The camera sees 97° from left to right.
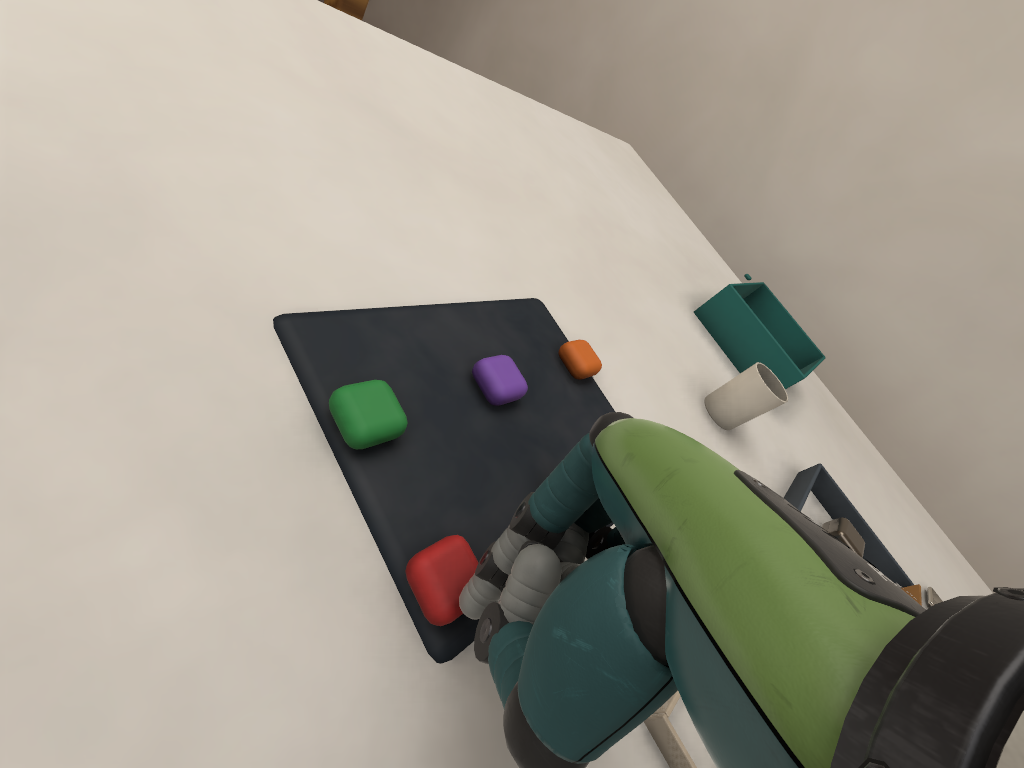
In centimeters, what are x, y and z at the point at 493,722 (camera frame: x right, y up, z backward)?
(-0.7, -13.3, -17.9)

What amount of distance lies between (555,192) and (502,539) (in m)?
0.466

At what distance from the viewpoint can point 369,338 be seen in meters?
0.244

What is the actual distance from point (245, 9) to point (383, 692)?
0.476m

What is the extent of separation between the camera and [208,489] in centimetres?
16.6

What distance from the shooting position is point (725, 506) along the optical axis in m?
0.089

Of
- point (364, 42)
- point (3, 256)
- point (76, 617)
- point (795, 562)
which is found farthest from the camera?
point (364, 42)

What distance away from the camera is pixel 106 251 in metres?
0.191

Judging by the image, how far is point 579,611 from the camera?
0.093m

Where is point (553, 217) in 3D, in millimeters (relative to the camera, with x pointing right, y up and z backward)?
(45, 179, -490)

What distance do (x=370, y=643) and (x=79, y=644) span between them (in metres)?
0.083

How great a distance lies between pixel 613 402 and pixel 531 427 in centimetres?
10.4

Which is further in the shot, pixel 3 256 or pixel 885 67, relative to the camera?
pixel 885 67

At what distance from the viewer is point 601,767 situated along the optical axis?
19.5 cm

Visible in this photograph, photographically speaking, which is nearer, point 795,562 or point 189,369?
point 795,562

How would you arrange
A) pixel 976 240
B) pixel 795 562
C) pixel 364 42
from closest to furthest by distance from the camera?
pixel 795 562
pixel 364 42
pixel 976 240

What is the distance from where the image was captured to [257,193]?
25.9 centimetres

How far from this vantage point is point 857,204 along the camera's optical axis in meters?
0.823

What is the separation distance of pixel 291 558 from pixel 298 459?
1.58 inches

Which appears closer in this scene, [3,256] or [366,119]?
[3,256]

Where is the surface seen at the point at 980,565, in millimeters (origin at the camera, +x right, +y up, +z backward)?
(822, -319, -802)

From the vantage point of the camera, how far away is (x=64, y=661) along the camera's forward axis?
12.4cm

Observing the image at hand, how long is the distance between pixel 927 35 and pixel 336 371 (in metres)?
1.060
